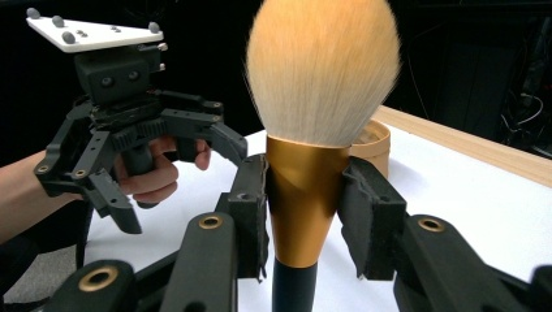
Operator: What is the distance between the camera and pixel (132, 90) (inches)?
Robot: 8.5
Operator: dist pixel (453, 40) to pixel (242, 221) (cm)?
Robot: 147.0
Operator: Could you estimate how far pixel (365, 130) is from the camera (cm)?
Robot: 38.3
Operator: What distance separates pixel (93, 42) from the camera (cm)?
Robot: 17.4
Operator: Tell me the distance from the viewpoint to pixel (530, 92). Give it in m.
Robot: 1.301
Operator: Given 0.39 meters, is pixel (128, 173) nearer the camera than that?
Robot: yep
